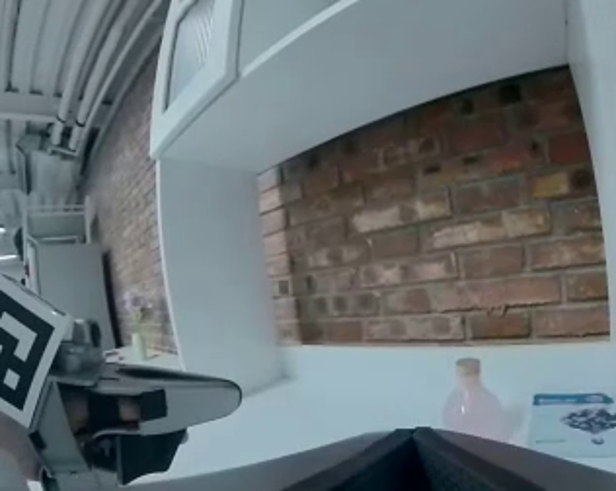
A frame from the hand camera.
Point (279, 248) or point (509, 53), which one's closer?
point (509, 53)
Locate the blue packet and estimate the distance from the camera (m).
(577, 419), 0.211 m
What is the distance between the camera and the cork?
about 0.282 m
